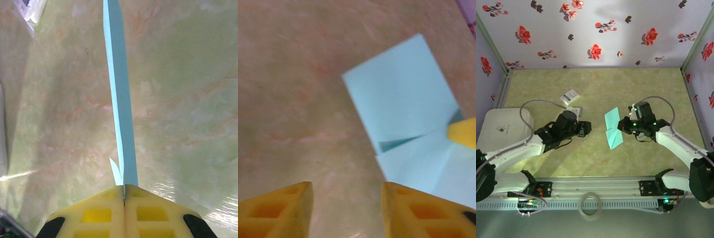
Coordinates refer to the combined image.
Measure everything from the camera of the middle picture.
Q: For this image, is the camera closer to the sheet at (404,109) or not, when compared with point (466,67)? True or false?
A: true
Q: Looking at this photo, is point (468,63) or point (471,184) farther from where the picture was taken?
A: It would be point (468,63).
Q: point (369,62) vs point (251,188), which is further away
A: point (369,62)
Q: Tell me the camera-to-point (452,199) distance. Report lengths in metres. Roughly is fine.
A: Approximately 0.20 meters.
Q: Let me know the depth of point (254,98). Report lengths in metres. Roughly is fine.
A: The depth is 0.22 meters.
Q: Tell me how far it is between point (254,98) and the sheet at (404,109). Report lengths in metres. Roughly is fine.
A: 0.17 meters
